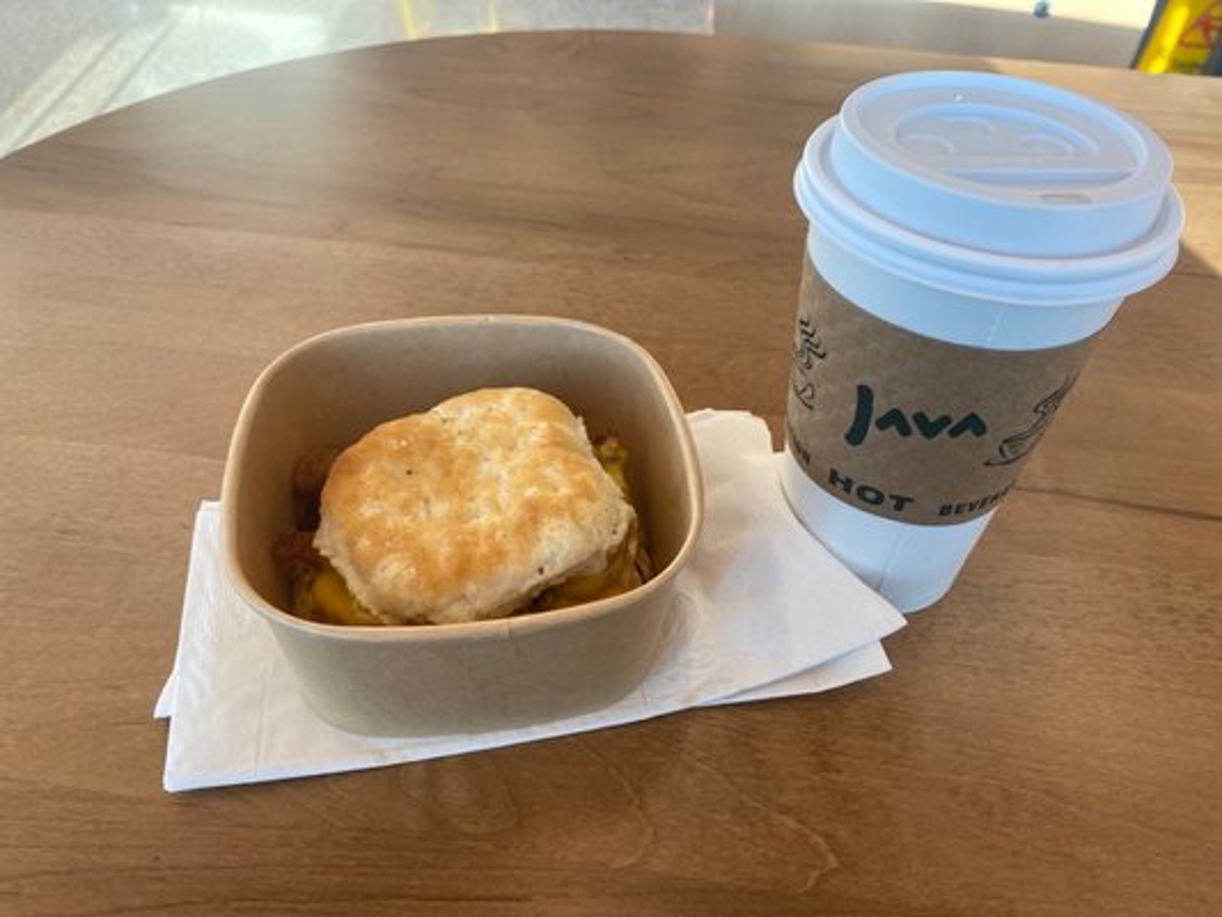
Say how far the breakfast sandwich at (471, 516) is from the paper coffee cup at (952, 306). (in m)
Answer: 0.139 meters
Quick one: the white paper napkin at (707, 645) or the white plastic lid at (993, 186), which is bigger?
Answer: the white paper napkin
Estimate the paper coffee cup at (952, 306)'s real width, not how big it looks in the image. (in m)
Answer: 0.077 meters
